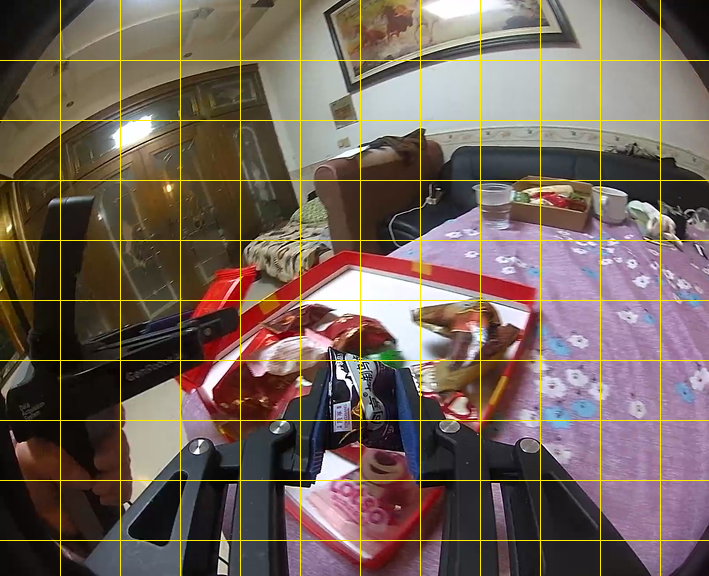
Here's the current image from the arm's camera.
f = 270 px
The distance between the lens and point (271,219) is 3.1 metres.
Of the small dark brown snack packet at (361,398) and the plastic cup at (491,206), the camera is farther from the plastic cup.
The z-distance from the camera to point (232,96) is 2.3 metres.
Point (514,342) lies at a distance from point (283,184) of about 3.5 metres.
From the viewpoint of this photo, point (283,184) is 3.1 metres away.
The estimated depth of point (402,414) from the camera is 0.1 metres.
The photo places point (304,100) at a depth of 2.3 metres.
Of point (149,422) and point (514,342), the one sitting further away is point (149,422).
